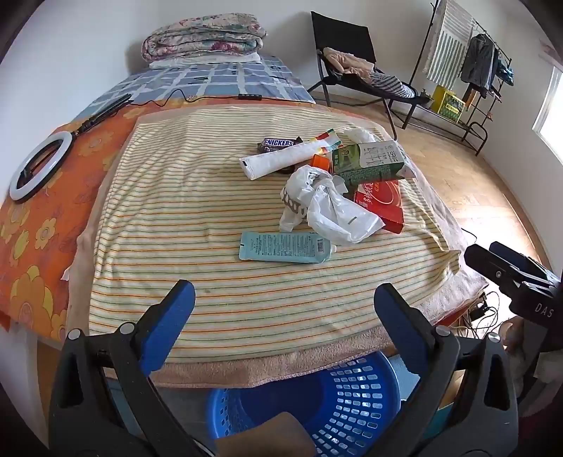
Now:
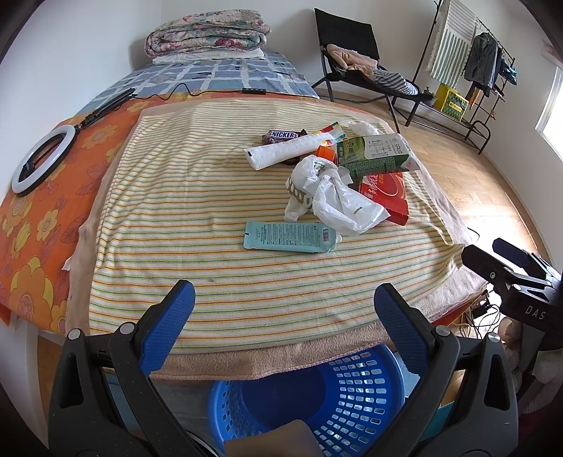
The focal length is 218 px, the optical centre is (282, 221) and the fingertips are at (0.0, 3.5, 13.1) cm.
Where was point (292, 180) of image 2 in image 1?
[287, 191]
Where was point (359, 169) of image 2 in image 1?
[354, 177]
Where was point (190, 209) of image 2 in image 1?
[187, 219]
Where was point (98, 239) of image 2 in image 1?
[96, 250]
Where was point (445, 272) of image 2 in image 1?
[441, 279]
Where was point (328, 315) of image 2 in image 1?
[323, 324]
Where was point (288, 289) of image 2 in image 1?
[283, 299]
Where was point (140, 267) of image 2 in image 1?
[138, 278]
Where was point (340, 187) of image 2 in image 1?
[335, 197]
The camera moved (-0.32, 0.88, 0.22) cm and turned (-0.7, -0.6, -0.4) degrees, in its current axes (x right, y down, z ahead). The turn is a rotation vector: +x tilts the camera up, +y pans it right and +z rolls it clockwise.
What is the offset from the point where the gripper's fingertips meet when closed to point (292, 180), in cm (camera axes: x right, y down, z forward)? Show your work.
Same point in image 1: (287, 191)
Lens distortion: small
Without the rotation = (287, 191) rotated by (0.7, 0.6, 0.4) degrees = (290, 188)
Parallax in y = 188 - 180 = 8 px, too small to triangulate
Depth by eye ≈ 24.7 cm
Right of the camera = (x - centre x) · depth / focal length = (292 - 282) · 24.7 / 218 = 1.1 cm
Down from the camera = (y - centre y) · depth / focal length = (180 - 221) · 24.7 / 218 = -4.6 cm
Offset = (right, down, depth) - fingertips = (1.1, -4.6, 24.7) - (0.0, 3.5, 13.1) = (1.1, -8.1, 11.6) cm
Is that point where the fingertips would close? no
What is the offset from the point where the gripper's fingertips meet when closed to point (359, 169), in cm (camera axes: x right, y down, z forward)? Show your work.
Same point in image 1: (354, 177)
Lens distortion: small
Without the rotation = (354, 177) rotated by (0.7, 0.6, 0.4) degrees = (357, 175)
Parallax in y = 175 - 169 = 6 px, too small to triangulate
Depth by eye ≈ 27.8 cm
Right of the camera ≈ 10.6 cm
Down from the camera ≈ -7.2 cm
Offset = (right, down, depth) - fingertips = (10.6, -7.2, 27.8) - (0.0, 3.5, 13.1) = (10.6, -10.7, 14.7) cm
Is that point where the fingertips would close? no
